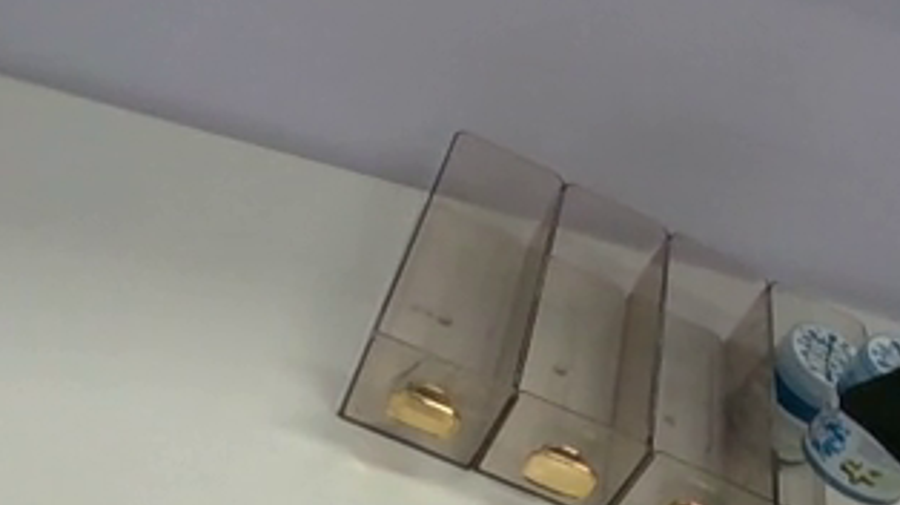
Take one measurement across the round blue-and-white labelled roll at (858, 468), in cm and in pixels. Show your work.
True size ≈ 6.4 cm
Edge pixels: (811, 421), (892, 502)
Size in the image = sqrt((892 - 811)^2 + (502 - 421)^2) = 115 px
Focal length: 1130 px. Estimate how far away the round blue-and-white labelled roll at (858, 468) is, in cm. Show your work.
Distance = focal length * true size / size in the image = 1130 * 6.4 / 115 = 62.9 cm
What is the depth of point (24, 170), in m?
0.620
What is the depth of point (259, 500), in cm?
54.3
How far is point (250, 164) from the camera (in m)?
0.709
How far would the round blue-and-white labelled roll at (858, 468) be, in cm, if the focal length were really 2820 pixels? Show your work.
Distance = focal length * true size / size in the image = 2820 * 6.4 / 115 = 156.9 cm
